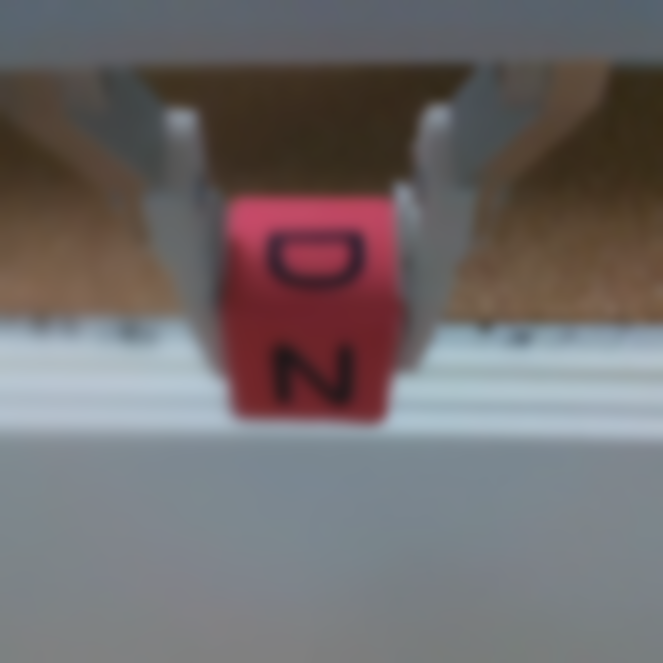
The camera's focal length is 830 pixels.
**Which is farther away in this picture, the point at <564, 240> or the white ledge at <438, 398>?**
The point at <564, 240>.

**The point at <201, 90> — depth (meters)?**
Around 0.509 meters.

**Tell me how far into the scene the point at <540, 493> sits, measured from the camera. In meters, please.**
Around 0.232 meters.

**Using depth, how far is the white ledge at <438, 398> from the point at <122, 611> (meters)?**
Around 0.116 meters.

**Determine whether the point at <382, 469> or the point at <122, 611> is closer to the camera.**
The point at <122, 611>.

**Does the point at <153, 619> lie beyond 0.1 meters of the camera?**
Yes.

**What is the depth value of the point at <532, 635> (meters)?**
Around 0.194 meters.

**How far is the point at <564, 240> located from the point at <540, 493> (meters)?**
Around 0.145 meters.

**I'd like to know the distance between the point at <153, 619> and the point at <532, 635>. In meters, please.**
Around 0.089 meters.

